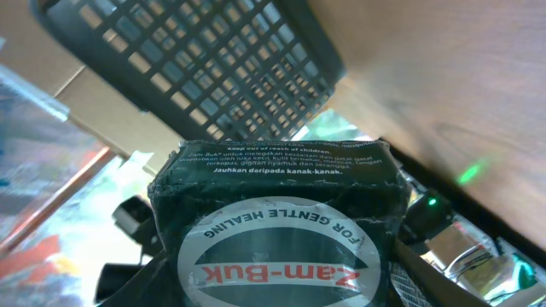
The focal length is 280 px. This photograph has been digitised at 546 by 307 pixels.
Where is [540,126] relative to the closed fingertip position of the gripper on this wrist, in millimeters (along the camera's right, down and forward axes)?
(196, -53, 104)

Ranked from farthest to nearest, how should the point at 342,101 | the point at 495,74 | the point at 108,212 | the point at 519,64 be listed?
the point at 108,212 → the point at 342,101 → the point at 495,74 → the point at 519,64

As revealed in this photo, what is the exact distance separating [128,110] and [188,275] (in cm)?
84.7

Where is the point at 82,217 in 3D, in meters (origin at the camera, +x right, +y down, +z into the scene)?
(-0.632, 0.221, 0.921)

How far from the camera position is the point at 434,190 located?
1.636 ft

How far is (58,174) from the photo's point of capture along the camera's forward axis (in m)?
0.841

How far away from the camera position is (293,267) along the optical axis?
7.3 centimetres

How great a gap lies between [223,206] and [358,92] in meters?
0.504

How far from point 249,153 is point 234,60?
35.2 centimetres

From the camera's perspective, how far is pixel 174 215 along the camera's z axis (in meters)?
0.068

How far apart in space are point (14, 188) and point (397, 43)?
1.065 m

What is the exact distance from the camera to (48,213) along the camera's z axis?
2.888 feet

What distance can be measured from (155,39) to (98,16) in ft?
0.220

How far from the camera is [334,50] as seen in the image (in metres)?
0.457

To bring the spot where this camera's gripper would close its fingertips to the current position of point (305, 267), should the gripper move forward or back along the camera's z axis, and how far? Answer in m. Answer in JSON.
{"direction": "back", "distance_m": 0.022}

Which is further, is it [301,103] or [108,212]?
[108,212]

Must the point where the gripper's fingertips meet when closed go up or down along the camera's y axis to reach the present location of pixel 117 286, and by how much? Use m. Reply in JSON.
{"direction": "down", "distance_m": 0.151}

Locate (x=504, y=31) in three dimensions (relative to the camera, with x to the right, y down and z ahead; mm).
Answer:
(143, -74, 167)

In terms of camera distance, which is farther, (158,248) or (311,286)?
(158,248)

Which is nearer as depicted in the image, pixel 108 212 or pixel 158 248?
pixel 158 248

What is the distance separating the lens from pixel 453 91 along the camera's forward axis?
0.258 meters

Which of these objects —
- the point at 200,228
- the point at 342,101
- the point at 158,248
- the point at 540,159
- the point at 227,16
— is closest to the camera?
the point at 200,228

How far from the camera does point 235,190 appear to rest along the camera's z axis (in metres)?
0.065

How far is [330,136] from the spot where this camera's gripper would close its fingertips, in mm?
1066

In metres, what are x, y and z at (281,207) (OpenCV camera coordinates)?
(0.003, 0.013, 0.067)

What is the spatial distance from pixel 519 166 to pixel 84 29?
1.605ft

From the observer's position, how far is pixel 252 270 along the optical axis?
73mm
